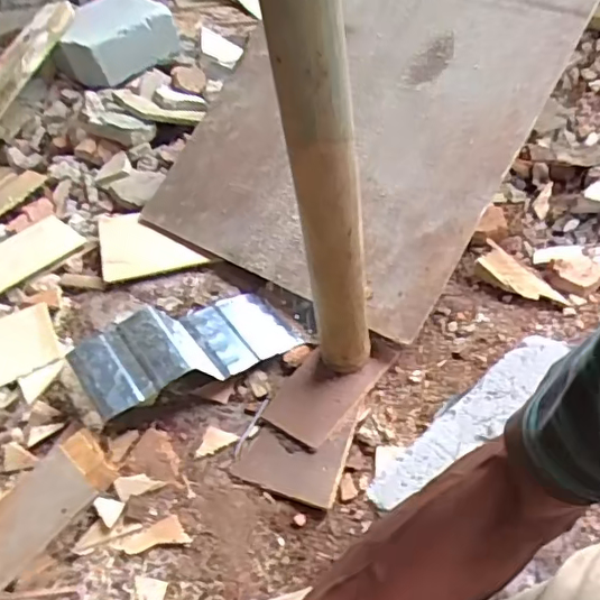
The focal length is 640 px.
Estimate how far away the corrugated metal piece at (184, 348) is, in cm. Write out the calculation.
Opposite edges: (78, 381), (277, 310)
Real size ≈ 29.1 cm
Size in pixels = √((277 − 78)² + (381 − 310)²) = 211 px
Depth = focal length × real size ÷ size in pixels = 640 × 29.1 ÷ 211 = 88.3 cm
